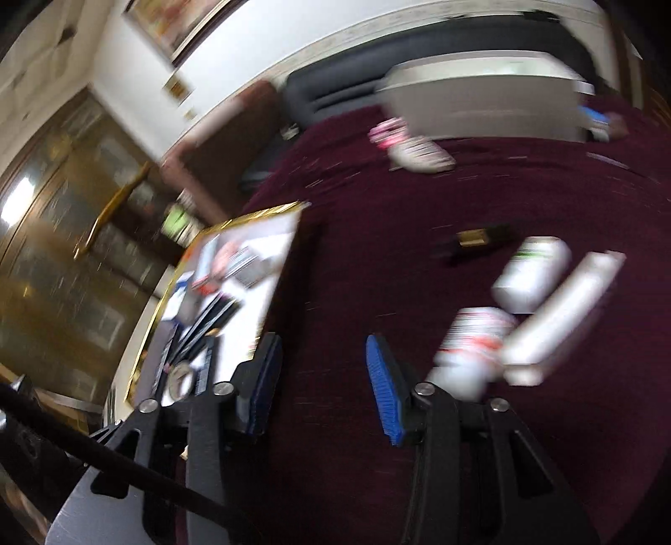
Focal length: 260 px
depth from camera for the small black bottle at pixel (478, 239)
7.6 inches.
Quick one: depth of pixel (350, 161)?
15.4 inches.
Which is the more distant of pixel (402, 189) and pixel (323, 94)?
Pixel (323, 94).
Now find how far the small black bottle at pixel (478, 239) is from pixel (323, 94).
55.4 inches.
